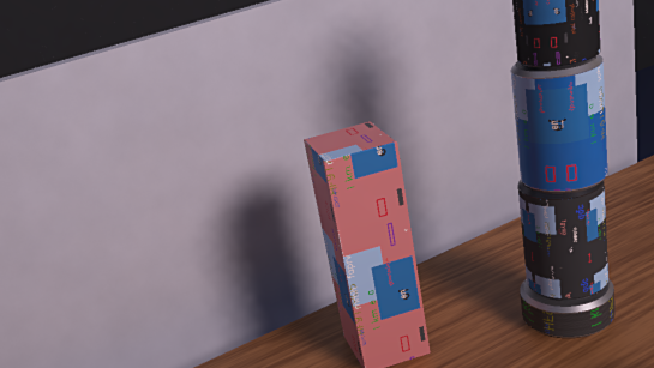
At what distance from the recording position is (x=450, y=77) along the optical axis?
38.05 inches

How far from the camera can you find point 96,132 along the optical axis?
0.764 metres

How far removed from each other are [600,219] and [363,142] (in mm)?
223

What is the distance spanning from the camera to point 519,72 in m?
0.668

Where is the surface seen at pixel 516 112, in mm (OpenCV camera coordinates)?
(163, -62, 688)

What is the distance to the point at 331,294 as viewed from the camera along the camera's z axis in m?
0.957

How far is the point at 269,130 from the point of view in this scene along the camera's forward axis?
2.820 ft

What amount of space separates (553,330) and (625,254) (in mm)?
175

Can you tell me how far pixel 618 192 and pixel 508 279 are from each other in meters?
0.241

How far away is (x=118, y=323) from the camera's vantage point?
2.704 feet

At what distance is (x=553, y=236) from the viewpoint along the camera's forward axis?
70.6 cm

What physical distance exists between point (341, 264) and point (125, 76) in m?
0.282

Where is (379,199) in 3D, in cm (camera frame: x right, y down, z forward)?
(4.6, 1.4, 68.4)

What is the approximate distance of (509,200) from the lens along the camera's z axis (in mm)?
1067
